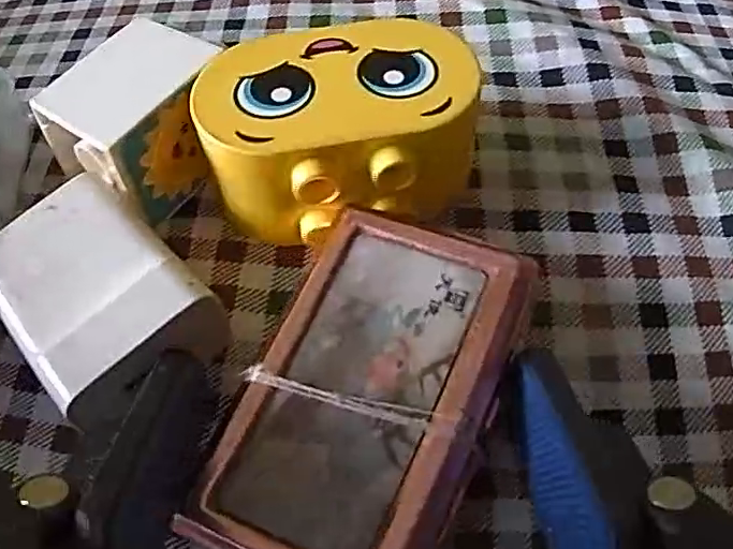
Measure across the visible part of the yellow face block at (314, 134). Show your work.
True size ≈ 5.6 cm
Endpoints: (208, 159), (478, 96)
Size in the image = √((478 - 208)² + (159 - 96)²) = 277 px
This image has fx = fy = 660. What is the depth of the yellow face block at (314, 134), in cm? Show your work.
Depth = focal length × true size / size in the image = 660 × 5.6 / 277 = 13.3 cm
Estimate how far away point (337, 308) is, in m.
0.12
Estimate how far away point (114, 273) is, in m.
0.12
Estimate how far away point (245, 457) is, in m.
0.10
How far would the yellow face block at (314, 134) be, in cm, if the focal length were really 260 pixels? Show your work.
Depth = focal length × true size / size in the image = 260 × 5.6 / 277 = 5.3 cm
